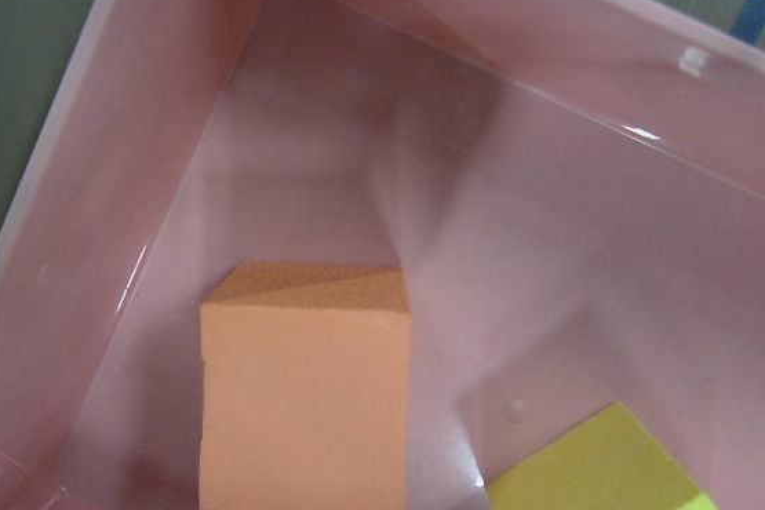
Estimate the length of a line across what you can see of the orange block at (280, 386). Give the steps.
True size ≈ 5.9 cm
Endpoints: (205, 386), (407, 388)
Size in pixels = sqrt((407 - 205)^2 + (388 - 386)^2) = 202 px
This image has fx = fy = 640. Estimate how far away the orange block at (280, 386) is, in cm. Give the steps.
Depth = focal length * true size / size in pixels = 640 * 5.9 / 202 = 18.7 cm
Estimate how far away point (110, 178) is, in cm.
19.8
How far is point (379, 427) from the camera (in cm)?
18.5
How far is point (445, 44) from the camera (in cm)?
23.3
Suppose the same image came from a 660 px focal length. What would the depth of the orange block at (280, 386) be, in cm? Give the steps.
Depth = focal length * true size / size in pixels = 660 * 5.9 / 202 = 19.3 cm
